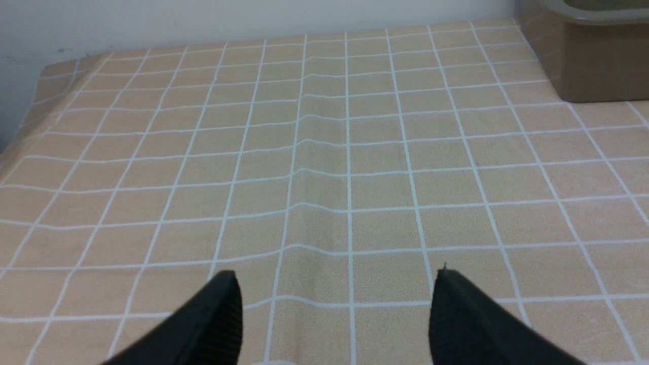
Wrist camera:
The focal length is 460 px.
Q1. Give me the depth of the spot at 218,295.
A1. approximately 0.099 m

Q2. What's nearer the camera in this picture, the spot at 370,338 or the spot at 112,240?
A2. the spot at 370,338

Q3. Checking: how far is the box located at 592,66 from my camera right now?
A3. approximately 0.365 m

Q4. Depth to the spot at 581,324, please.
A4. approximately 0.251 m

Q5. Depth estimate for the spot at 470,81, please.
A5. approximately 0.444 m

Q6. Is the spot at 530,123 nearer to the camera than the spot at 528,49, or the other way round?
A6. the spot at 530,123

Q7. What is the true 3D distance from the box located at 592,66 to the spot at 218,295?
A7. approximately 0.375 m

